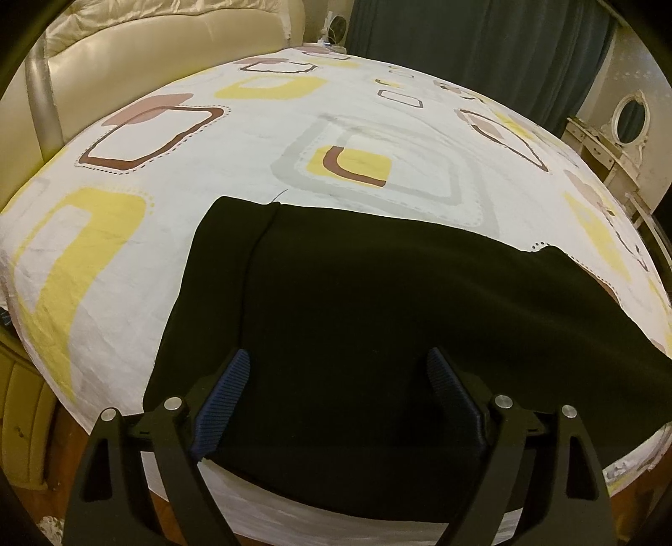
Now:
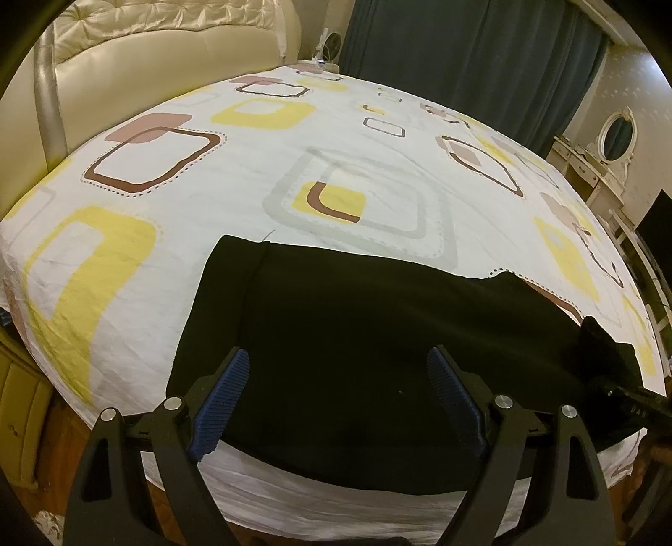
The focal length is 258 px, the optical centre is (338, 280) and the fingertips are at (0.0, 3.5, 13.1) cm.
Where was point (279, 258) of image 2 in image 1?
[291, 222]
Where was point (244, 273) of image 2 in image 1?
[245, 242]
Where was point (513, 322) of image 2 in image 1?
[569, 299]
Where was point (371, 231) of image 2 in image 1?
[401, 195]
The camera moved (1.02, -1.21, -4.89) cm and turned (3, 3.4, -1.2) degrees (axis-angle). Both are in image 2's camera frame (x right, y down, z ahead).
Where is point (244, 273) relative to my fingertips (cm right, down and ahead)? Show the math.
Same point in image 1: (245, 242)
Lens distortion: too large to triangulate
Estimated depth ≈ 17.8 cm
Right of the camera ≈ -6.8 cm
Down from the camera ≈ -0.5 cm
From the fingertips = (right, down, depth) - fingertips = (-6.8, -0.5, 17.8) - (0.0, 3.5, 13.1) = (-6.8, -4.0, 4.7) cm
Would closing now pinch that exact spot? no
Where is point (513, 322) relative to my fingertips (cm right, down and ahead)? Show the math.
Same point in image 1: (569, 299)
Lens distortion: too large to triangulate
Estimated depth ≈ 20.2 cm
Right of the camera ≈ 16.7 cm
Down from the camera ≈ 4.0 cm
From the fingertips = (right, down, depth) - fingertips = (16.7, 4.0, 20.2) - (0.0, 3.5, 13.1) = (16.7, 0.5, 7.1) cm
Would closing now pinch that exact spot? no
